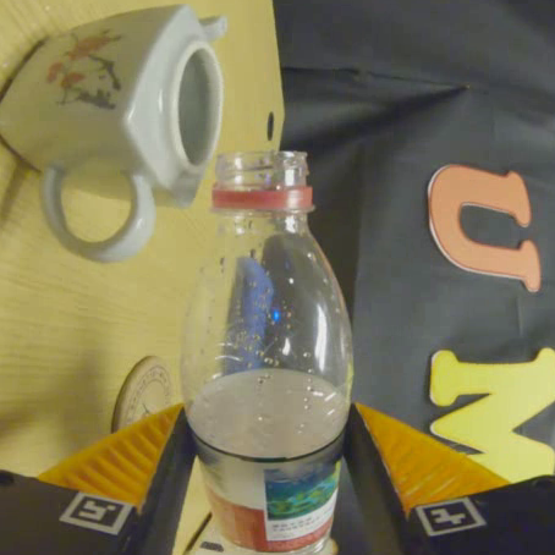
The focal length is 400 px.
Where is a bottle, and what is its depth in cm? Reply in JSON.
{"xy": [265, 336], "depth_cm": 10.5}
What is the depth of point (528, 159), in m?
0.735
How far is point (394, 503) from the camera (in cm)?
7.6
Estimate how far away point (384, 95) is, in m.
0.752
